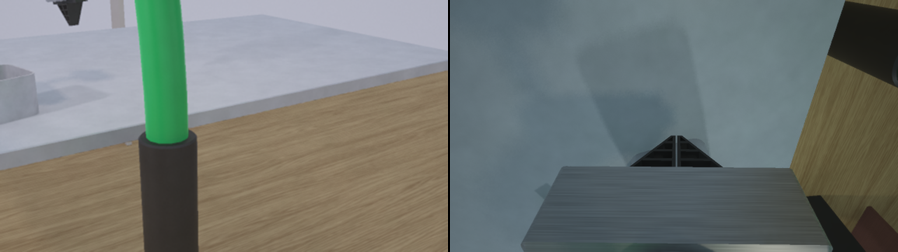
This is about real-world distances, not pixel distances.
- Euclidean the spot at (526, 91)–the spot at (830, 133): 170.3 centimetres
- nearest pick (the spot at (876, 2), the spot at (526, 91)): the spot at (526, 91)
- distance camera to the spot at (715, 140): 36.7 centimetres
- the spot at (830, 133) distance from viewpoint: 157.3 centimetres
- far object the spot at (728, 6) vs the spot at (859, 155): the spot at (859, 155)
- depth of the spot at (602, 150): 35.2 centimetres
